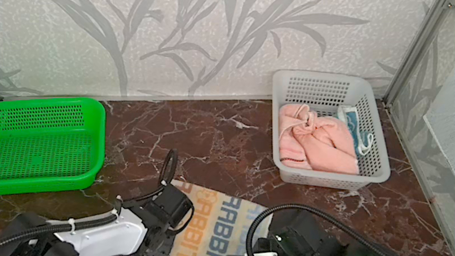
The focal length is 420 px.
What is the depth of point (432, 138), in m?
0.898
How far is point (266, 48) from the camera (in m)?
1.158
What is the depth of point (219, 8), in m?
1.059
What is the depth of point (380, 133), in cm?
102.7
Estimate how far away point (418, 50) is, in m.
1.120
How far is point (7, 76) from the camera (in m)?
1.218
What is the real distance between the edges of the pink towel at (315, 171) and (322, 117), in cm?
14.6
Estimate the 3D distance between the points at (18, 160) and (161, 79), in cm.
46.2
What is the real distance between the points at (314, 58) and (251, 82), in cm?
19.1
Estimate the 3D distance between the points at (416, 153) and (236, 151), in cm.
51.1
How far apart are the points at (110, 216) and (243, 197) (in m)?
0.494
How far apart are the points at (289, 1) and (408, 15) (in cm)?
31.8
